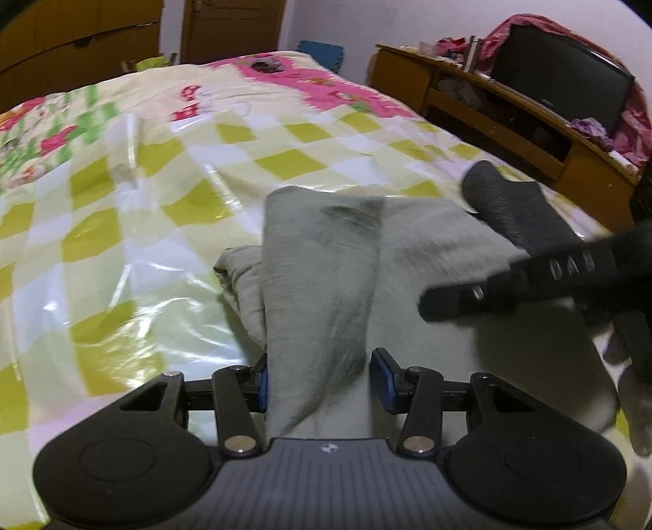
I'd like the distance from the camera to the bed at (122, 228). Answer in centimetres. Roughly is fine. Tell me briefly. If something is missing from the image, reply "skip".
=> 20 cm or so.
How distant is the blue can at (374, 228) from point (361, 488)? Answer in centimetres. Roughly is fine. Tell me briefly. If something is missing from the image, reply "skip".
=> skip
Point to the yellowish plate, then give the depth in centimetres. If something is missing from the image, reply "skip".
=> skip
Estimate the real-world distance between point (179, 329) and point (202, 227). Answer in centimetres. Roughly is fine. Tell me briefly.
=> About 10 cm apart.
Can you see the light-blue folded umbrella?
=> Nope
